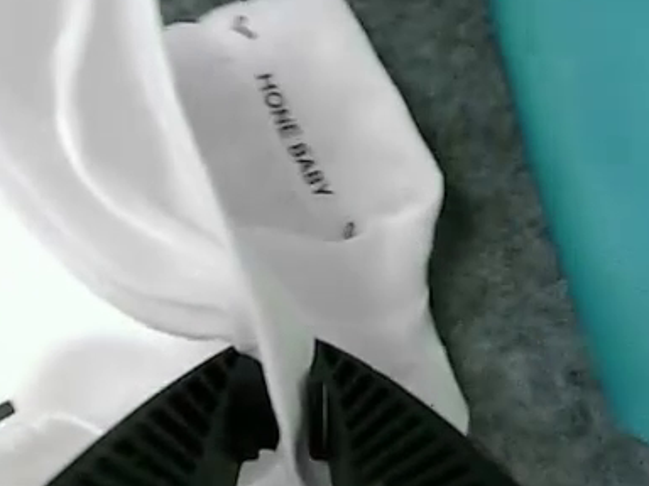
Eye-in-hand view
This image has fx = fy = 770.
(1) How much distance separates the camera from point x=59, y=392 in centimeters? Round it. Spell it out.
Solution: fifteen centimetres
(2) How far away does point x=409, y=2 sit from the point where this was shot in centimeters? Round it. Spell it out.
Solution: eighteen centimetres
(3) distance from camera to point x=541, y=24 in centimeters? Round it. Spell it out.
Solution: fifteen centimetres
